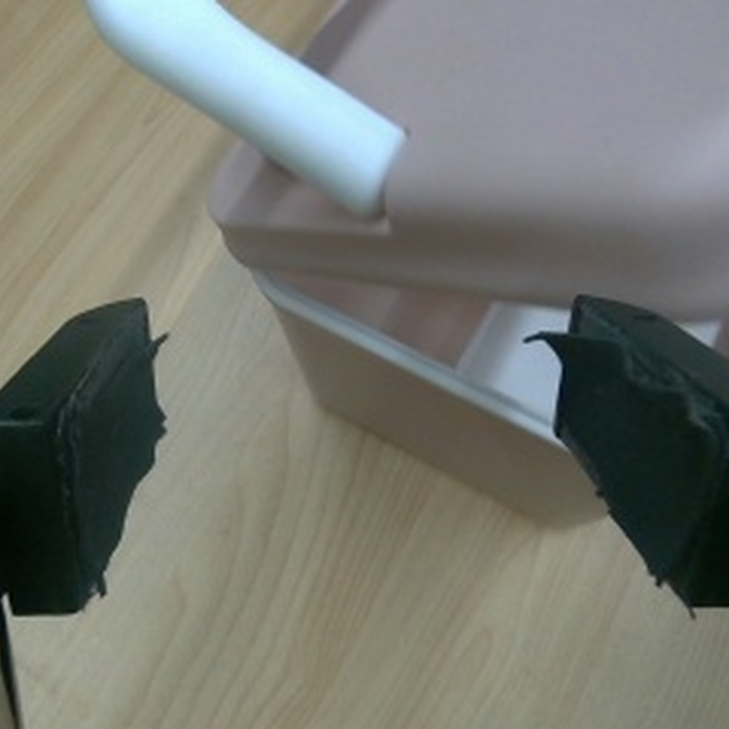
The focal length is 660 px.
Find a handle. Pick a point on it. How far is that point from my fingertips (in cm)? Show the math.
Where the fingertips would meet: at (345, 336), depth ≈ 10.8 cm
Handle: at (332, 141), depth ≈ 12.4 cm
Forward = object depth - fingertip depth = 12.4 - 10.8 = 1.6 cm
Right of the fingertips ≈ -0.2 cm
Down from the fingertips ≈ -3.8 cm
Total distance = sqrt(forward^2 + right^2 + down^2) = sqrt(1.6^2 + (-0.2)^2 + (-3.8)^2) = 4.1 cm
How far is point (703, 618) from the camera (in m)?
0.272
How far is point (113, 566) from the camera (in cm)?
30.3
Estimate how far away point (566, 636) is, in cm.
27.4
